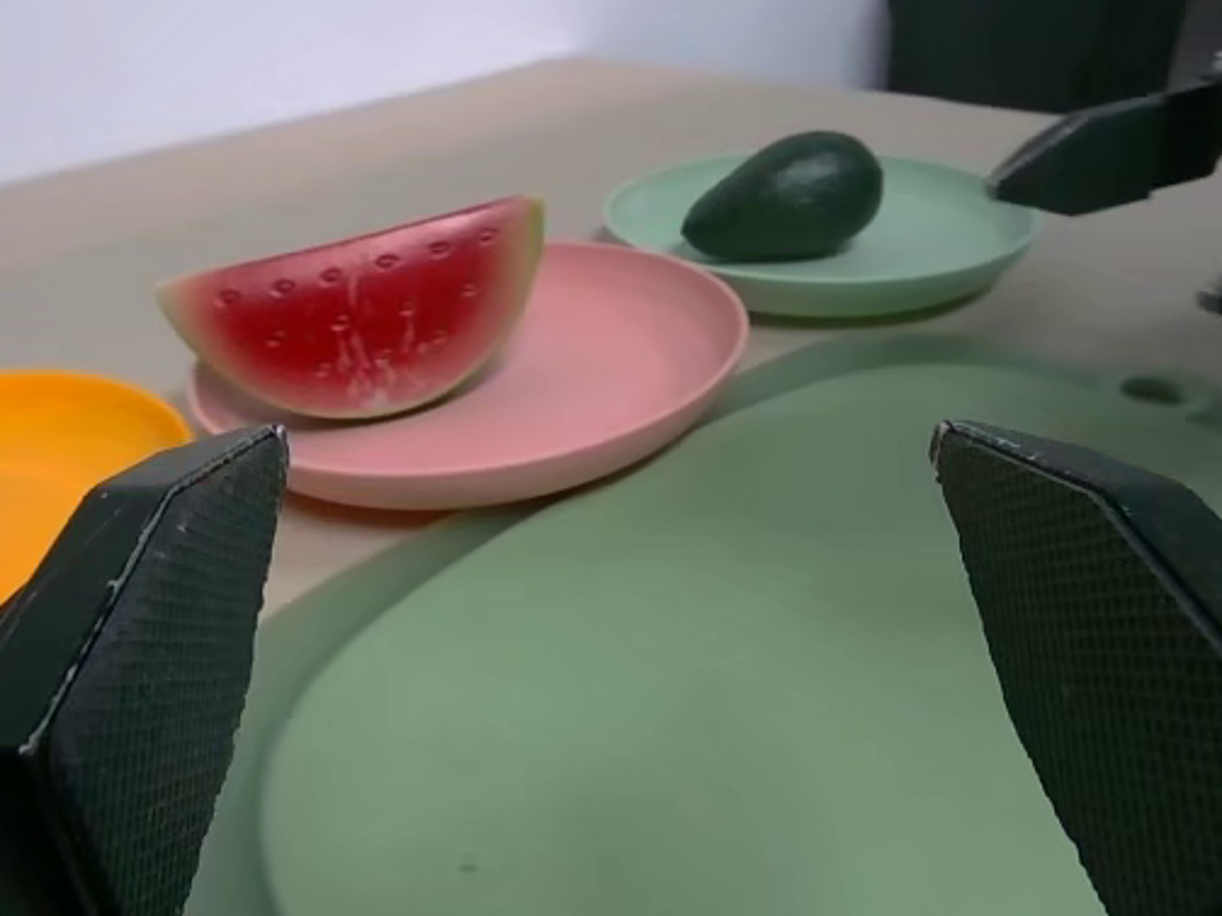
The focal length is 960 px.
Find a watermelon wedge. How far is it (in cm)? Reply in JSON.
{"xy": [370, 326], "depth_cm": 31.8}
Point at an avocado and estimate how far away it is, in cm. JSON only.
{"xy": [802, 198], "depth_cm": 40.7}
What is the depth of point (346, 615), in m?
0.24
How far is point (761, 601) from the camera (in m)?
0.24
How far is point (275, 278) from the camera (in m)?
0.31
